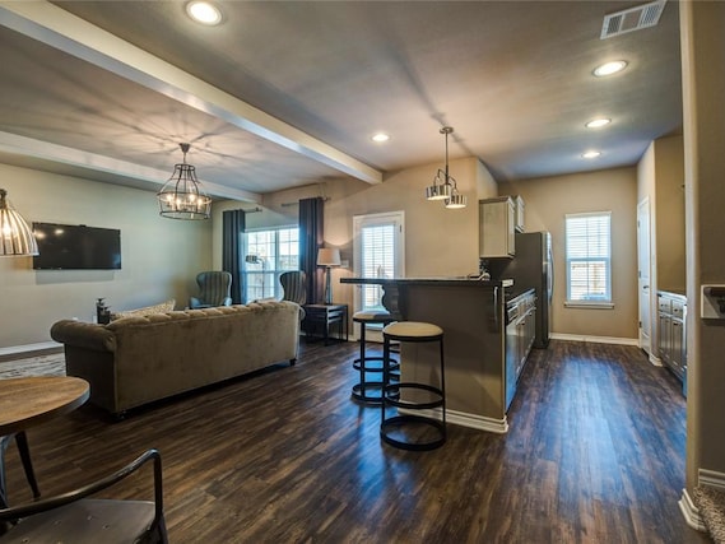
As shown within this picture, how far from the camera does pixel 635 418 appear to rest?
3.01 meters

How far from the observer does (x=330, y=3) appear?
2169 mm

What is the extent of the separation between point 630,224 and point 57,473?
287 inches

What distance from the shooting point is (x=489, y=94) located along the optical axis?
333cm

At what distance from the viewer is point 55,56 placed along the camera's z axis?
257 centimetres

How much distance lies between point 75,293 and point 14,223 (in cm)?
504

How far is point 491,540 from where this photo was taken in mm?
1654

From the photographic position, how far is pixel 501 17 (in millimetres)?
2321

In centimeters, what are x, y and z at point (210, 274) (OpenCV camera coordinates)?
(-314, 5, 722)

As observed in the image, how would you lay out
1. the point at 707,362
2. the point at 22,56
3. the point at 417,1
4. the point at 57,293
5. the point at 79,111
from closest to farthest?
1. the point at 707,362
2. the point at 417,1
3. the point at 22,56
4. the point at 79,111
5. the point at 57,293

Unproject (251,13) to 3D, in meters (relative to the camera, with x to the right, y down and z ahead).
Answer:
(-0.70, -1.63, 2.22)

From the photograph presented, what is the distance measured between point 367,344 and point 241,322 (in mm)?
2562

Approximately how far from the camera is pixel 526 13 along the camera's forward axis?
229 cm

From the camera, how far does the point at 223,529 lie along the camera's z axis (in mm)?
1689

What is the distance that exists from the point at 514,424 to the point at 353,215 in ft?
13.9

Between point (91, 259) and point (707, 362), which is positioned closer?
point (707, 362)

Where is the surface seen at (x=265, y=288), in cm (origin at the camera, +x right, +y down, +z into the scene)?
(-209, 36, 757)

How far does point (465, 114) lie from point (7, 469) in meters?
4.63

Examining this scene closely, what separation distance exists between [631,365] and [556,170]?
307 centimetres

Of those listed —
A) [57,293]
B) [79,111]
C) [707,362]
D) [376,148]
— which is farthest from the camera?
[57,293]

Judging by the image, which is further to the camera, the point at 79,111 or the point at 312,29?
the point at 79,111

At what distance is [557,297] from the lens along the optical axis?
6.26 meters

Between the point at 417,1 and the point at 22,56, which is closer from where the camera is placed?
the point at 417,1
